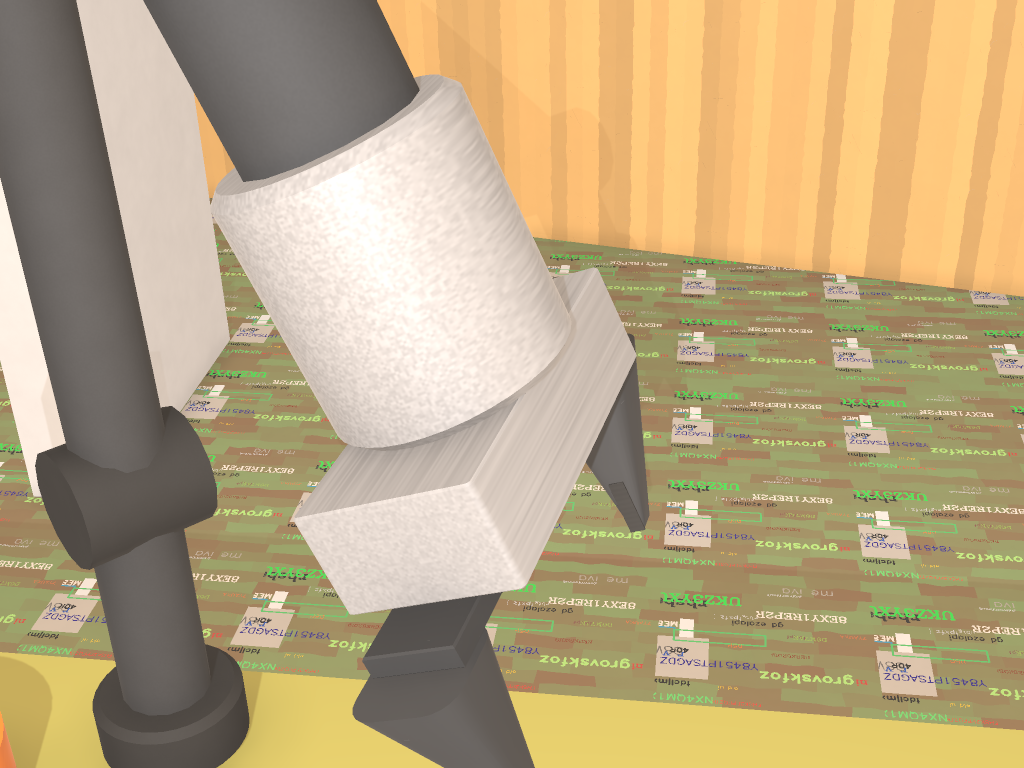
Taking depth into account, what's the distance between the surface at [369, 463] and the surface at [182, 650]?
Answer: 391 millimeters.
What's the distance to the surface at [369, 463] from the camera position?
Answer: 302 millimeters.
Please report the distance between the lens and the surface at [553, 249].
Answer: 3031 millimeters.
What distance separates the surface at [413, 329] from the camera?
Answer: 282 millimeters.
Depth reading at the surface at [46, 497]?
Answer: 622 millimeters.
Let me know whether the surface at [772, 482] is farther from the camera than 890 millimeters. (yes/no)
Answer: Yes.
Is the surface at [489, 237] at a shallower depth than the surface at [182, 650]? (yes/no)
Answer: Yes.
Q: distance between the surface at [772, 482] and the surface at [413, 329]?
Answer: 1967 millimeters.
